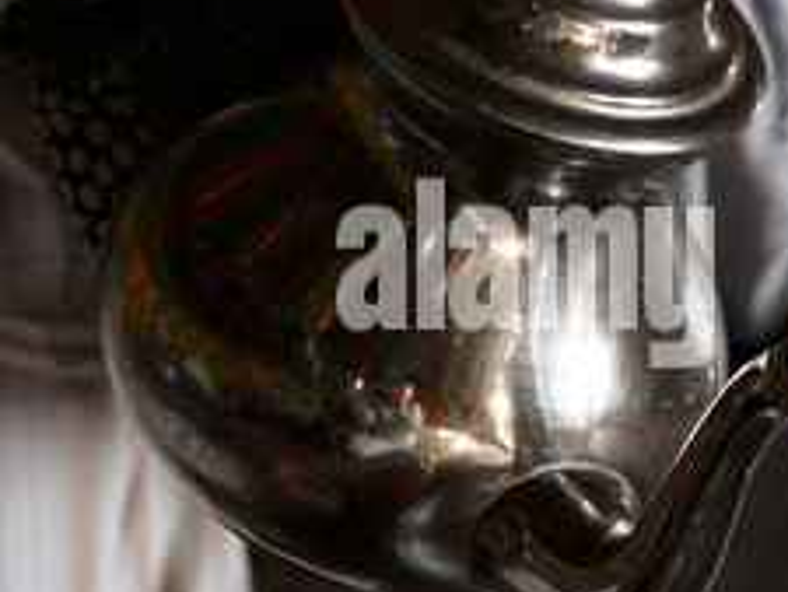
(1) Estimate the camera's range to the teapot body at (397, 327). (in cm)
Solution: 62.8
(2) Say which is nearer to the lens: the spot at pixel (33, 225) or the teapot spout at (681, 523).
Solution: teapot spout at (681, 523)
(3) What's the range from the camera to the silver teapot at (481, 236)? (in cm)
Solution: 63.1
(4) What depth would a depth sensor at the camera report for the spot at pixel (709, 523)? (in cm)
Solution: 59.4
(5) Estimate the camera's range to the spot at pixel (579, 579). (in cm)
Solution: 60.9
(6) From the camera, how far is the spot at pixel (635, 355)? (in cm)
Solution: 64.2
